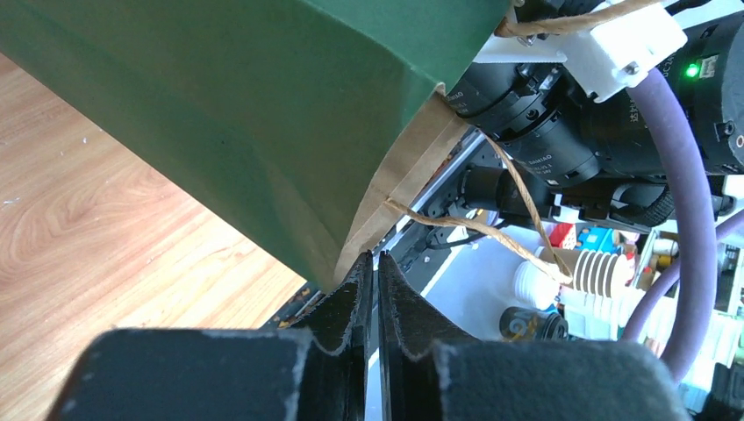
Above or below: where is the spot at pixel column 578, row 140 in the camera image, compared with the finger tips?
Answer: above
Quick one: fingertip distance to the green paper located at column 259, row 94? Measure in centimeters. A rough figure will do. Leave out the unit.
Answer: 7
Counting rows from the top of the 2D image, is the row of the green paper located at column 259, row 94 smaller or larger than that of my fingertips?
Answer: smaller
